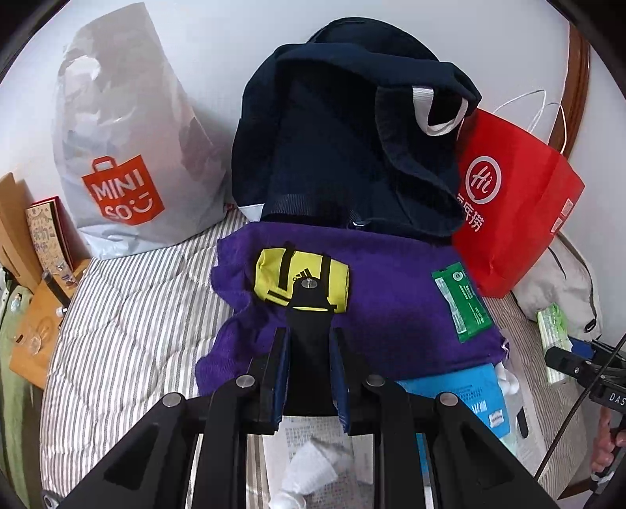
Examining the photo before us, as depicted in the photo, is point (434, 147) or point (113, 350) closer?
point (113, 350)

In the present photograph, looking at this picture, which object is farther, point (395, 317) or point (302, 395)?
point (395, 317)

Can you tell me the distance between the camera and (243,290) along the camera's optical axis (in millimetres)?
226

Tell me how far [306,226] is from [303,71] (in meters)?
0.214

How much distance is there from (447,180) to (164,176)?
0.417m

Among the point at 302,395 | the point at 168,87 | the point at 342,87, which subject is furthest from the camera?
the point at 342,87

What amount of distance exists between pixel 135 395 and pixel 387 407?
0.240 meters

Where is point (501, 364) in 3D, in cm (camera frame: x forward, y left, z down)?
(20.9, -23.5, 13.0)

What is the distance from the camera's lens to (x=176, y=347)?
0.210 m

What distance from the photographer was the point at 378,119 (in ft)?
0.822

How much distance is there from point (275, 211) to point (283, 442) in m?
0.256

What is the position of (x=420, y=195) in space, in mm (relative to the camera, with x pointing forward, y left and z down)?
(352, -170, -96)

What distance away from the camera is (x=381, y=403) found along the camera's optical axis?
6.1 cm

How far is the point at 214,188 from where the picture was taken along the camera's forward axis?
321mm

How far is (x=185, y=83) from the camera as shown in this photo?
0.932 ft

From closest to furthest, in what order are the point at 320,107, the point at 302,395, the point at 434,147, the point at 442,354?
the point at 302,395 → the point at 442,354 → the point at 320,107 → the point at 434,147

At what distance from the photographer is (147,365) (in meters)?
0.187

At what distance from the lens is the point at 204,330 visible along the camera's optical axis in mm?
232

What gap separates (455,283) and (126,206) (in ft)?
1.495

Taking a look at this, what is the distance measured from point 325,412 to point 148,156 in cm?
26.2

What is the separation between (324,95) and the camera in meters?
0.284

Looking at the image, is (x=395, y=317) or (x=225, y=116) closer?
(x=395, y=317)

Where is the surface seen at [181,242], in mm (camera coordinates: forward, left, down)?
(318, 192, -20)
